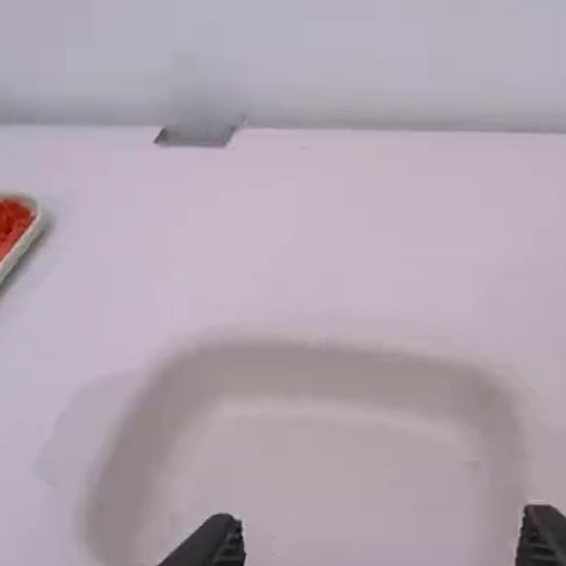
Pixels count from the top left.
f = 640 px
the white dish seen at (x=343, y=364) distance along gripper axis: 21.1 cm
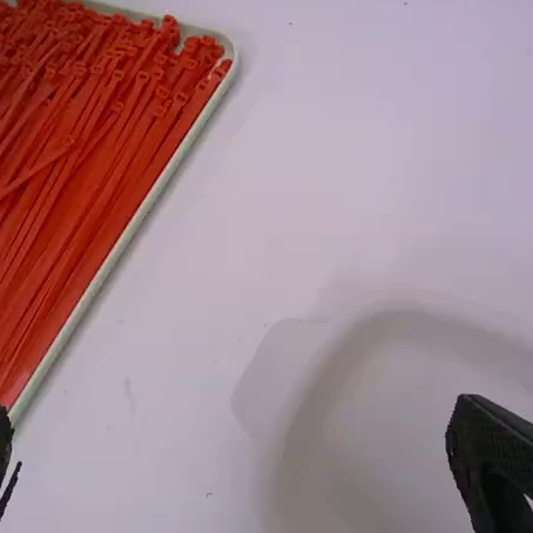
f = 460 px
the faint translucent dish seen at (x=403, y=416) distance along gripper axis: 10.5 cm
